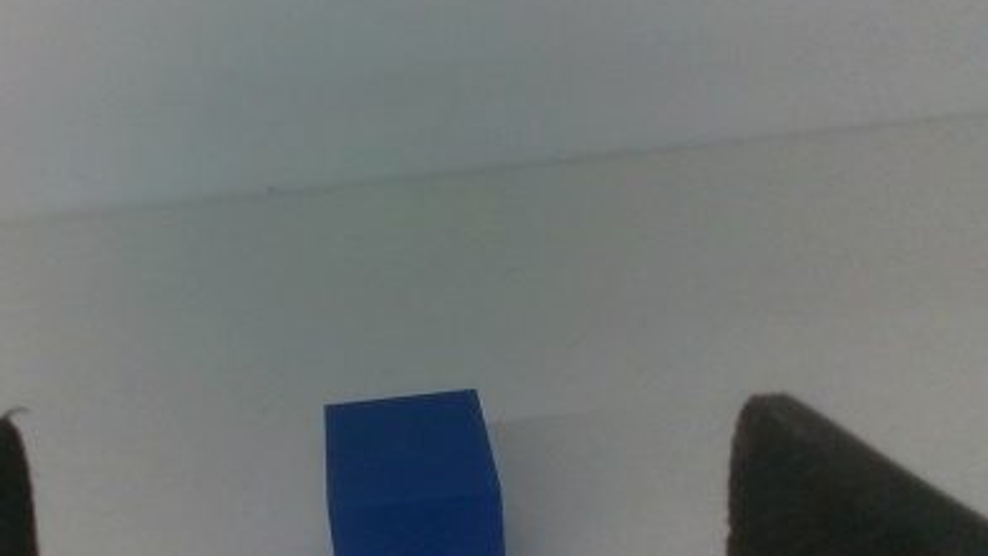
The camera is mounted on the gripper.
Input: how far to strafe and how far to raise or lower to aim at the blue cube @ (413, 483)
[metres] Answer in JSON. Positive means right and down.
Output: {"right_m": 0.015, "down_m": 0.124}
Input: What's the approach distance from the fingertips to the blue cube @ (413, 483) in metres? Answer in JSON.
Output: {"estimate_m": 0.170}
